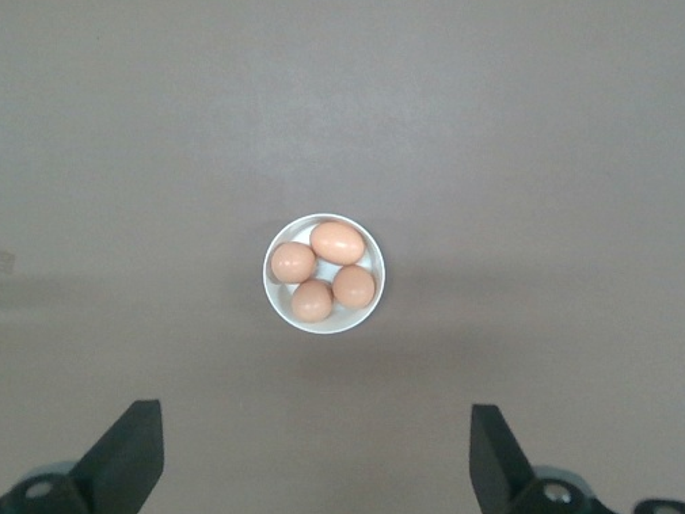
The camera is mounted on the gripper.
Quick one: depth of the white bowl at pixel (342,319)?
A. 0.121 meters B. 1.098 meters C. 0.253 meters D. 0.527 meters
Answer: D.
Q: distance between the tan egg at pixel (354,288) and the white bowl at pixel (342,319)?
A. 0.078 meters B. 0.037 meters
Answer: B.
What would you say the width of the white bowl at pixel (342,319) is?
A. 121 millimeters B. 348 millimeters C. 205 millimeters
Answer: A.
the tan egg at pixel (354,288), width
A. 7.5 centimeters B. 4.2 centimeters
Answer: B.
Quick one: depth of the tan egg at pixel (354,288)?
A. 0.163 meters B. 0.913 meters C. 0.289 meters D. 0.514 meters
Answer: D.
